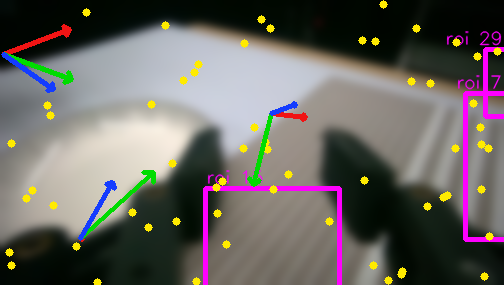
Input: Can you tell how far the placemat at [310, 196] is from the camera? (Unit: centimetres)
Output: ~23.0 cm.
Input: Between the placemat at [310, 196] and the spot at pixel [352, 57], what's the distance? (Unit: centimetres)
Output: ~162.9 cm.
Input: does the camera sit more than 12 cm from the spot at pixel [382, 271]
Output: Yes.
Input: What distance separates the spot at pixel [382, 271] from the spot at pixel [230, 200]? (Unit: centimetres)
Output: ~12.6 cm.
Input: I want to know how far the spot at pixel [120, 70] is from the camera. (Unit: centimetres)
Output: ~44.6 cm.
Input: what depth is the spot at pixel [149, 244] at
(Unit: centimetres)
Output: ~5.3 cm.
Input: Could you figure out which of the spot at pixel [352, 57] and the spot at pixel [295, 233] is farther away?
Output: The spot at pixel [352, 57].
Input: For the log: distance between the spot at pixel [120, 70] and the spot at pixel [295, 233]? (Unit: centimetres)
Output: ~40.8 cm.
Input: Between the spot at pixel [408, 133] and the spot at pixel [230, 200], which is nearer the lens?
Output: The spot at pixel [230, 200].
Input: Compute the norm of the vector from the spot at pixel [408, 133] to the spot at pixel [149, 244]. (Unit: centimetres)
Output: ~31.4 cm.
